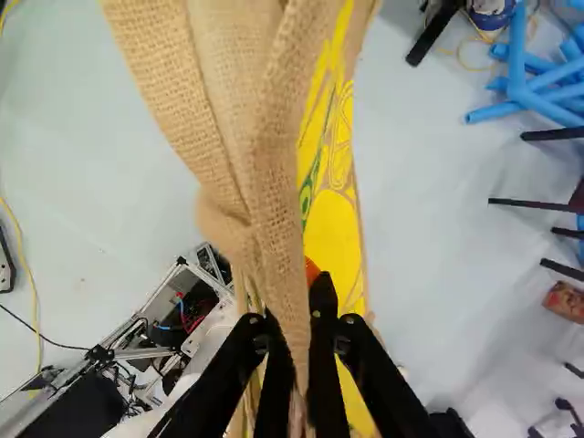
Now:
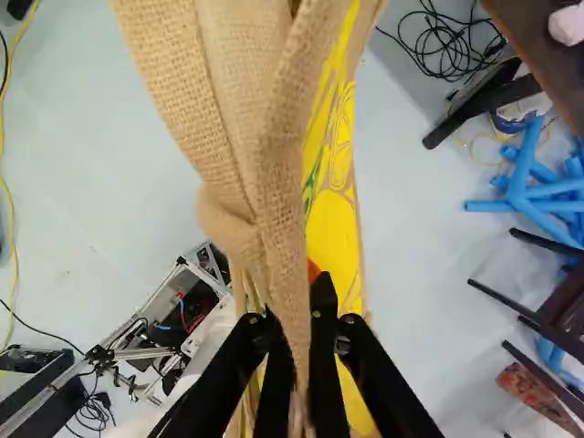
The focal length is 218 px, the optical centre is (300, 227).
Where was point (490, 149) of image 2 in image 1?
[479, 53]
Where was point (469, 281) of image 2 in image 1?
[490, 200]
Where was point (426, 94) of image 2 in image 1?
[399, 11]
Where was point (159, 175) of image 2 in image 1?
[148, 160]
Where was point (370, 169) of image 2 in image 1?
[357, 103]
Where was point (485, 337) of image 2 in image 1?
[521, 256]
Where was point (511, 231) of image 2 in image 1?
[522, 135]
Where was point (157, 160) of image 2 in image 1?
[143, 145]
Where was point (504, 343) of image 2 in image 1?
[542, 261]
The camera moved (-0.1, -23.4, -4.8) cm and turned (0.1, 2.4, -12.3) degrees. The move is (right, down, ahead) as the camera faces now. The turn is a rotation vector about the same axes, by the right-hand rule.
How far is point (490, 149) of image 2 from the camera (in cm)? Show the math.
In image 1: (479, 53)
Lens distortion: too large to triangulate
Depth ≈ 108.0 cm
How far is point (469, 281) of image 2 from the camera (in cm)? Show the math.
In image 1: (490, 200)
Lens distortion: small
With the camera's turn undone = (490, 200) rotated by (-0.1, -2.4, 12.3) degrees = (476, 240)
Parallax in y = 240 − 281 = -41 px
Pixels from centre = 240 − 227 = 13 px
Depth = (focal length × move down − pixels from centre × move ahead) / parallax = (218 × (-23.4) − 13 × (-4.8)) / (-41) = (-5101.2 − (-62.4)) / (-41) = -5038.8 / (-41) = 122.9 cm
